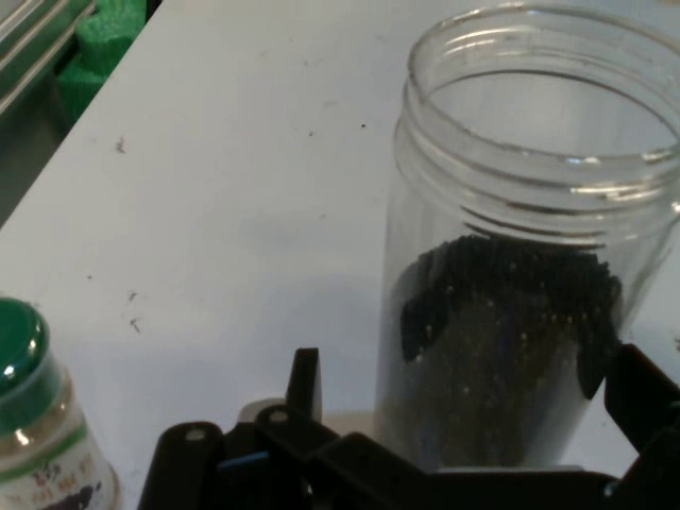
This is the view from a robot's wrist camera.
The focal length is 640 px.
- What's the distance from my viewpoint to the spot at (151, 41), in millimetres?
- around 523 mm
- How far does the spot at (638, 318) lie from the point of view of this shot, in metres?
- around 0.316 m
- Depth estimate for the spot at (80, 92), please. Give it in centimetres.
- around 66.9 cm
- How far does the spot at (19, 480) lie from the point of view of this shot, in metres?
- around 0.198 m
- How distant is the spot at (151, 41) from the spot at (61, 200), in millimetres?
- around 200 mm
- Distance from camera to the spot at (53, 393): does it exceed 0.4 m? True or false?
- false
